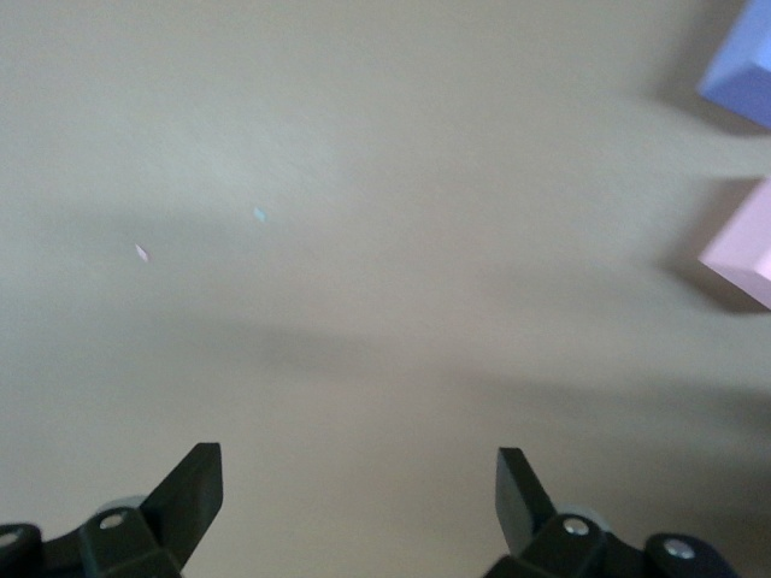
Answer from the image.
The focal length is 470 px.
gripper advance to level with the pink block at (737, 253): 110 millimeters.
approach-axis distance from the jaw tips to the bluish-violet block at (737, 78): 99 millimeters.
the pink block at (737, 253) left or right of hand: Right.
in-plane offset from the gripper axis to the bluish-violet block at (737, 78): Right by 196 millimeters / up by 169 millimeters.
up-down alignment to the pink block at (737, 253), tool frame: Up by 76 millimeters.
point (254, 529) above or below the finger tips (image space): Below.
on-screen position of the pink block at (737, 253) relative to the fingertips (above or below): Above.
